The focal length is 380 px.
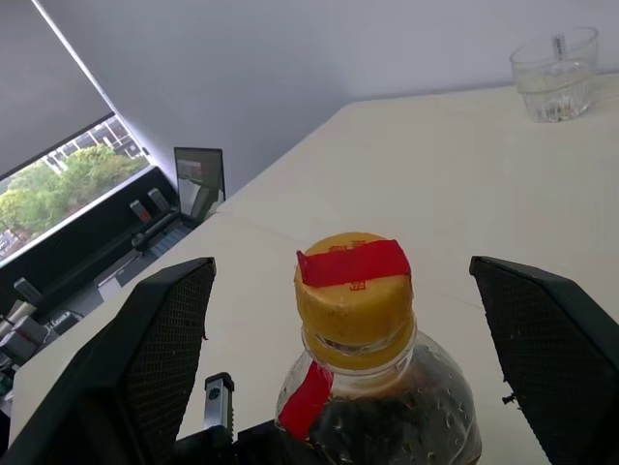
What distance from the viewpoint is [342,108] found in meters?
0.812

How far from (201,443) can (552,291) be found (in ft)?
0.454

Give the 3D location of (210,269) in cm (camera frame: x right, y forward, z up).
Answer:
(-2.4, 9.7, -1.0)

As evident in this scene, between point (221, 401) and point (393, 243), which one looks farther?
point (221, 401)

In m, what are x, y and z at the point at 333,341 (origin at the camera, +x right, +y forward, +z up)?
(0.006, 0.081, -0.023)

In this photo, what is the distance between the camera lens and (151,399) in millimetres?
64

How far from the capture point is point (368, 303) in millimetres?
76

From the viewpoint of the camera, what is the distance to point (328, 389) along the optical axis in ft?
0.310

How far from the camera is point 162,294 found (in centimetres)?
7.3

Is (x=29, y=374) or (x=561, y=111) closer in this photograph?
(x=561, y=111)

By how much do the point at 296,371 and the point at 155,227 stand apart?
40.69 inches

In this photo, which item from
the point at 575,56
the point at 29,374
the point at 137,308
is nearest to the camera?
the point at 137,308

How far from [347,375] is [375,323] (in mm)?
19

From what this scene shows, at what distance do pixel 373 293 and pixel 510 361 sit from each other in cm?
3.7

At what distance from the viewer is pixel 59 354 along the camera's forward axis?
56.0cm

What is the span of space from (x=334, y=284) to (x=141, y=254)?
1041 mm

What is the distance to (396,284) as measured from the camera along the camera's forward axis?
0.080m

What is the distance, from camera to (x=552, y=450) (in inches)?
2.83

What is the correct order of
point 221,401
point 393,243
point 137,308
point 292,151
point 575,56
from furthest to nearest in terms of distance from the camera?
point 292,151, point 575,56, point 221,401, point 393,243, point 137,308

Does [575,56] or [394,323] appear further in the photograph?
[575,56]

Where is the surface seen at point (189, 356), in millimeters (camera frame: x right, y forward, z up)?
(-25, 82, -27)

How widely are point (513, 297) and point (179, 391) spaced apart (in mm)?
74

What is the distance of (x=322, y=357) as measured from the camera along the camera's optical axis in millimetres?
87
